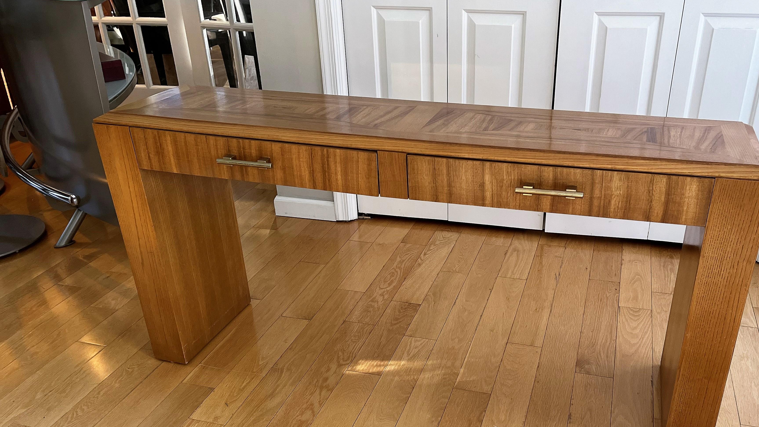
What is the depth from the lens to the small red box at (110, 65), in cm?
257.4
